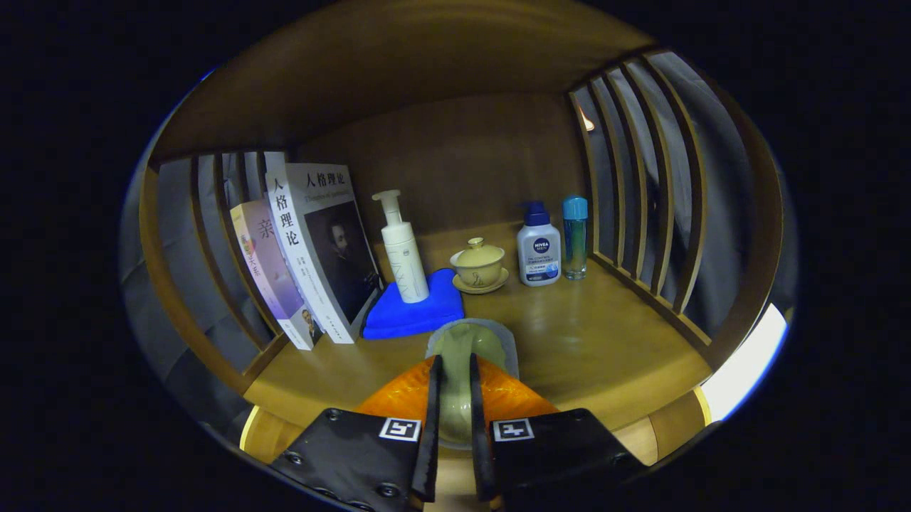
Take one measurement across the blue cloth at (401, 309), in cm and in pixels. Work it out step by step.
Actual size ≈ 13.5 cm
Opposite edges: (366, 320), (460, 293)
Size in pixels = √((460 − 366)² + (320 − 293)²) = 98 px
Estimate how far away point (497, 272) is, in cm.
34.0
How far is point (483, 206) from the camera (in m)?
0.377
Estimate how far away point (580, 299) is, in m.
0.287
